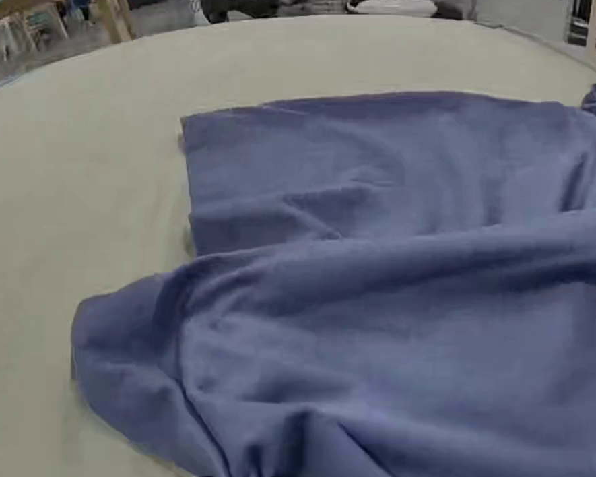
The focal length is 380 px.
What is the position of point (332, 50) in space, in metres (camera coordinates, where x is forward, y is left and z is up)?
(0.513, -0.055, 0.268)

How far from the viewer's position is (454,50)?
625 millimetres

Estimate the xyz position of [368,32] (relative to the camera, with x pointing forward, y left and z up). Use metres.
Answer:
(0.643, -0.136, 0.377)

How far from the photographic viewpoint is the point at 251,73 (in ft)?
1.370

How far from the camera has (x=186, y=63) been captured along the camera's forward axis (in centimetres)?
45.6

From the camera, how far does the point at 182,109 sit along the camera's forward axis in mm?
337

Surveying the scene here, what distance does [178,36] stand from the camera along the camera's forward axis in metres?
0.599

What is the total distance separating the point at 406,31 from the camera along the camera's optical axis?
707 mm

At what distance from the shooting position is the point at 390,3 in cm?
210.6

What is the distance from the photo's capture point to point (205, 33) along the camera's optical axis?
0.606 meters

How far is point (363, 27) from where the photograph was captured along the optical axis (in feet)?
2.228
